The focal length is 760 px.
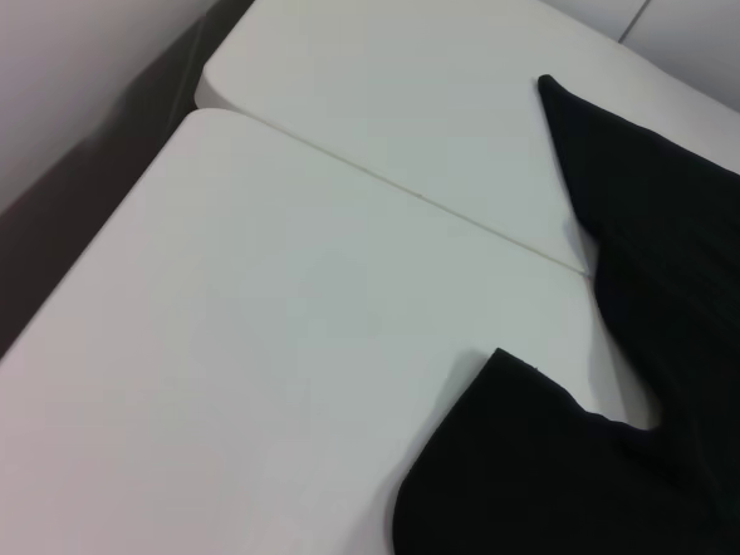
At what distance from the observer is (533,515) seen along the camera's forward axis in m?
0.270

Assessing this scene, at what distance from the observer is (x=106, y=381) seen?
233 millimetres

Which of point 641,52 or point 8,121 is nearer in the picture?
point 8,121

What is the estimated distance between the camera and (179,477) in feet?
0.720

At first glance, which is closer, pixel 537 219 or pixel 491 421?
pixel 491 421

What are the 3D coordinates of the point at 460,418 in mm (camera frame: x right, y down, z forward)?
(34, 54, 292)

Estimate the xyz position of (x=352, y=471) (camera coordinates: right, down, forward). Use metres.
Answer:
(-0.006, 0.063, 0.250)

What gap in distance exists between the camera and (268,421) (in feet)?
0.818

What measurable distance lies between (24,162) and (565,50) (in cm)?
55.1

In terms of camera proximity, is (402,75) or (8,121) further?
(402,75)

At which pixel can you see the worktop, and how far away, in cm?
[279,354], 27.5 cm

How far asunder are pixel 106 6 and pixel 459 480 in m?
0.283

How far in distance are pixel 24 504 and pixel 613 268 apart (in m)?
0.339

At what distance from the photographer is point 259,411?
0.251m

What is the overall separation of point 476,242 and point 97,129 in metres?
0.217

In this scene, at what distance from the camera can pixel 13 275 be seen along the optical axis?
1.271 ft

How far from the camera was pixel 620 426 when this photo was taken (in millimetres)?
332

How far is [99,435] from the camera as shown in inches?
8.59
